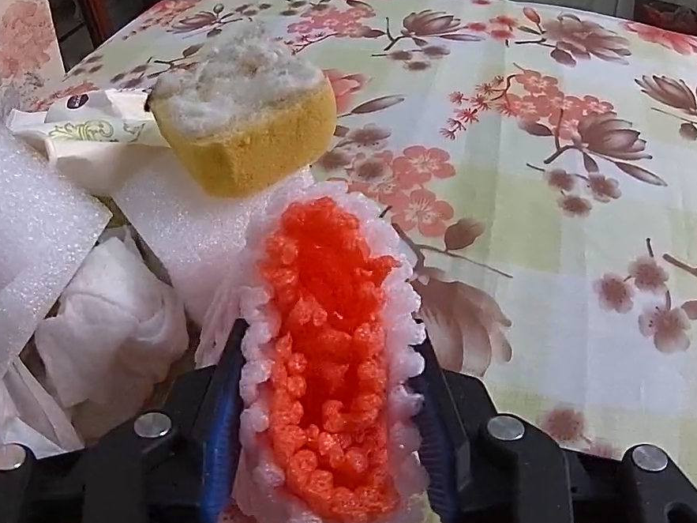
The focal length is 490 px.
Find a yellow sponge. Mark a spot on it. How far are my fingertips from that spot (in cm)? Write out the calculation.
Where the fingertips would meet: pixel (330, 350), depth ≈ 12.9 cm
Yellow sponge: pixel (251, 113), depth ≈ 15.3 cm
Ahead = object depth - fingertip depth = 15.3 - 12.9 = 2.4 cm
Right of the fingertips ≈ -2.5 cm
Down from the fingertips ≈ -7.0 cm
Distance = sqrt(ahead^2 + right^2 + down^2) = sqrt(2.4^2 + (-2.5)^2 + (-7.0)^2) = 7.8 cm
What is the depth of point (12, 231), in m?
0.118
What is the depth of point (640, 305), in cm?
16.8
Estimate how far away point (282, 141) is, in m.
0.157
